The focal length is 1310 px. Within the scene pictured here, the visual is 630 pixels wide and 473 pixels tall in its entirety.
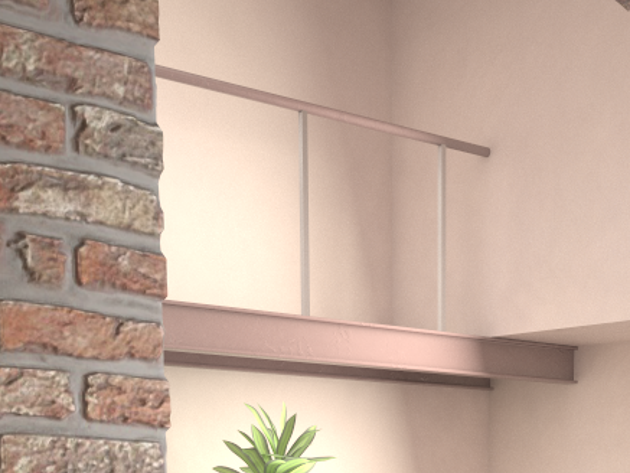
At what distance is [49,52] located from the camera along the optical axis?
1.73 meters

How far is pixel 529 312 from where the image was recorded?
696 centimetres

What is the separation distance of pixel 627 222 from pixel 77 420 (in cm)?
517

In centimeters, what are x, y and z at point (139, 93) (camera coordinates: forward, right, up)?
(179, -21, 16)

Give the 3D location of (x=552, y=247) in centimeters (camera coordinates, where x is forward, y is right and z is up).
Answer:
(689, 120, -4)

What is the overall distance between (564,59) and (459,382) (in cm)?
196

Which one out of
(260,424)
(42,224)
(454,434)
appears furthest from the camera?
(454,434)

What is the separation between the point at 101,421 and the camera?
168cm

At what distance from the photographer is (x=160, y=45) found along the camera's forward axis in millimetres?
7216

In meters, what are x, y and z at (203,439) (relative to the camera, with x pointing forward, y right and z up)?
(6.87, -0.58, -1.00)

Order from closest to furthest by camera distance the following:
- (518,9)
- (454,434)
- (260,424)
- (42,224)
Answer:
(42,224) < (260,424) < (518,9) < (454,434)

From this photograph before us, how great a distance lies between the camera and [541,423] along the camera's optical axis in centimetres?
771

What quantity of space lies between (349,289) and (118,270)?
5.99 meters

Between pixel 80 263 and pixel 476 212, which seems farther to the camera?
pixel 476 212

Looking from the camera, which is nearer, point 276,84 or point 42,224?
point 42,224

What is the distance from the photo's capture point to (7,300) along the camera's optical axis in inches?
64.7

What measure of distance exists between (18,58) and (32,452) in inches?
17.6

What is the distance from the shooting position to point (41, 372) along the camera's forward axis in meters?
1.65

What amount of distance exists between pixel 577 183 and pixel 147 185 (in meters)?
5.25

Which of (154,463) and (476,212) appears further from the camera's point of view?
(476,212)

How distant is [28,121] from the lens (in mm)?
1695

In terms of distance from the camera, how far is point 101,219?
68.3 inches

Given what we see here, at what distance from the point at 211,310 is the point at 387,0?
269 cm
